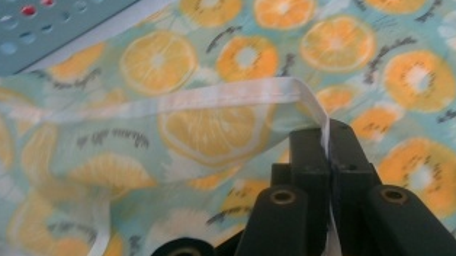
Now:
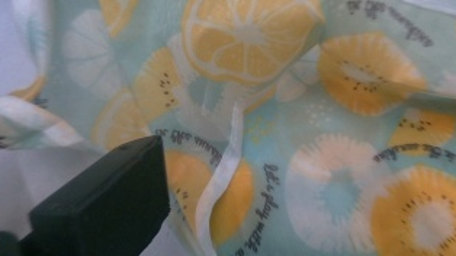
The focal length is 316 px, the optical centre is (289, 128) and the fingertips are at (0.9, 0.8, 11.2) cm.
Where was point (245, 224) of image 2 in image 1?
out of view
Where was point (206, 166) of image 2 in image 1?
[85, 244]
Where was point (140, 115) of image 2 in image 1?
[37, 215]
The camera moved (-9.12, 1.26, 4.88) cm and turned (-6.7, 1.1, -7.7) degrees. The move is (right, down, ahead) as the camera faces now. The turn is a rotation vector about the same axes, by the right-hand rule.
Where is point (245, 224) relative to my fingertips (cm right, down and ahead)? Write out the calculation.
Same point in image 1: out of view, so can't triangulate
Depth ≈ 12.6 cm
Right of the camera = (x - centre x) · depth / focal length = (245 - 289) · 12.6 / 316 = -1.8 cm
Down from the camera = (y - centre y) · depth / focal length = (224 - 128) · 12.6 / 316 = 3.8 cm
From the fingertips = (right, down, depth) - fingertips = (-1.8, 3.8, 12.6) - (0.9, 0.8, 11.2) = (-2.7, 3.0, 1.4) cm
Would the fingertips close on that exact spot? no
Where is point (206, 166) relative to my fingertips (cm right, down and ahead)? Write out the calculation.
Same point in image 1: (85, 244)
Lens distortion: small
Without the rotation = (85, 244) rotated by (6.7, -1.1, 7.7) degrees = (72, 177)
Disparity in x = 72 - 206 = -134 px
Pixels from centre = 72 - 289 = -217 px
Depth = (focal length · move right - pixels from centre · move ahead) / disparity = (316 · (-9.12) - (-217) · 4.88) / (-134) = (-2881.92 - (-1058.96)) / (-134) = -1822.96 / (-134) = 13.6 cm
Right of the camera = (x - centre x) · depth / focal length = (206 - 289) · 13.6 / 316 = -3.6 cm
Down from the camera = (y - centre y) · depth / focal length = (166 - 128) · 13.6 / 316 = 1.6 cm
From the fingertips = (right, down, depth) - fingertips = (-3.6, 1.6, 13.6) - (0.9, 0.8, 11.2) = (-4.5, 0.8, 2.4) cm
Would the fingertips close on that exact spot? no
